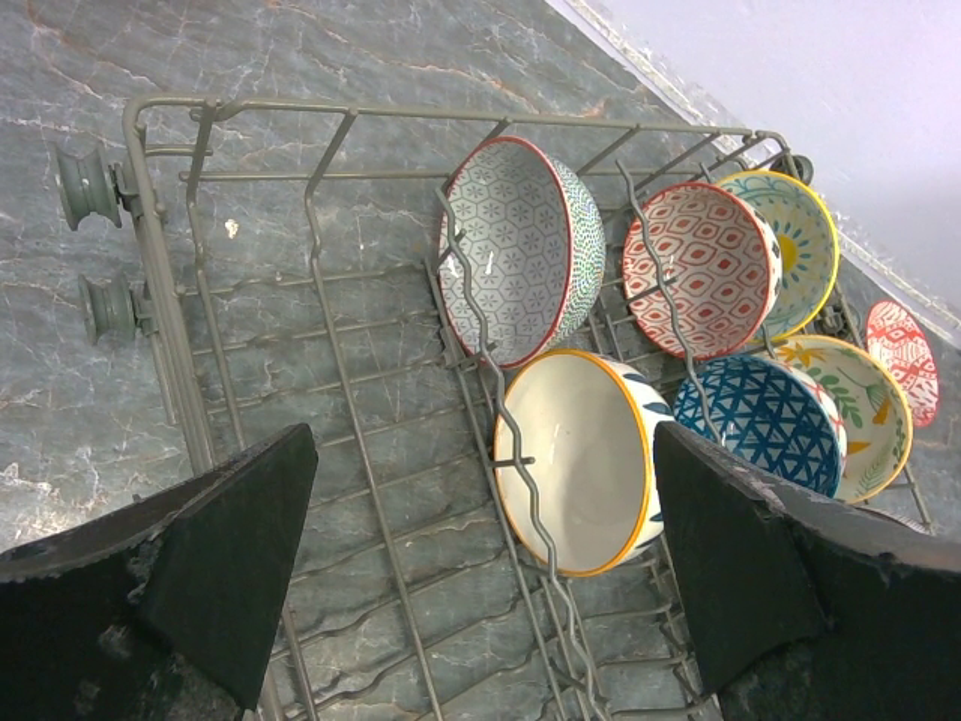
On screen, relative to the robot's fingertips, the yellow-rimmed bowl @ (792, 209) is higher.
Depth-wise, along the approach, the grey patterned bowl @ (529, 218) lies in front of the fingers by 18 centimeters.
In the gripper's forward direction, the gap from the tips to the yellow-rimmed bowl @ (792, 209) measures 26 centimeters.
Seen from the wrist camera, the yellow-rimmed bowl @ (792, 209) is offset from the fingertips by 22 centimeters right.
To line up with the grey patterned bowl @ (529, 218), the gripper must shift right.
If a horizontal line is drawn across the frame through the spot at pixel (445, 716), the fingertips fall above it.
